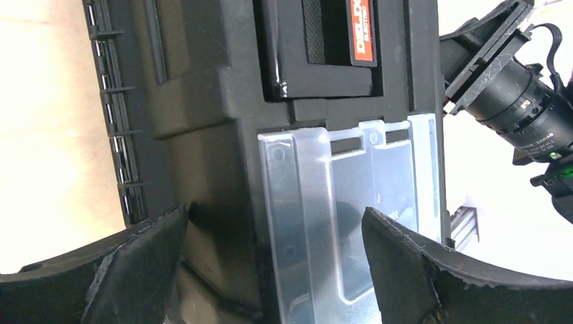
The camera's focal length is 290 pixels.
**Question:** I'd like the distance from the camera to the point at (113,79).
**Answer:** about 16.7 centimetres

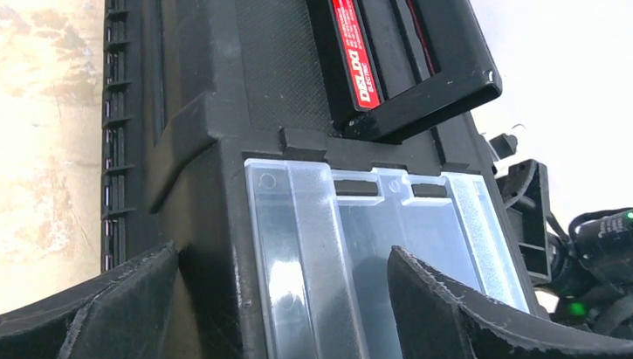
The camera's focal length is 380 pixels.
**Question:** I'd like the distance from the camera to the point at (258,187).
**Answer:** about 13.7 centimetres

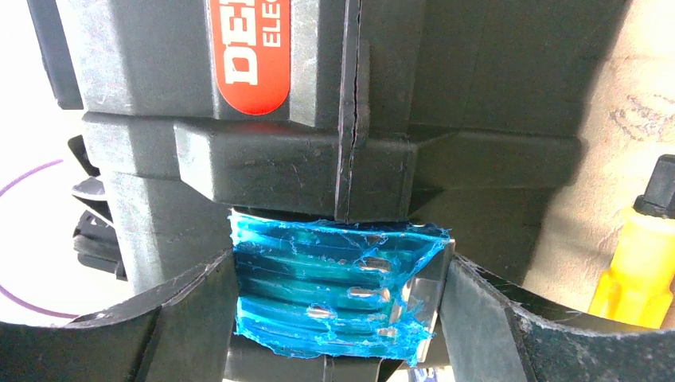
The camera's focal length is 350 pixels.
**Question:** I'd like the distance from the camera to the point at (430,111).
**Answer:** about 12.5 centimetres

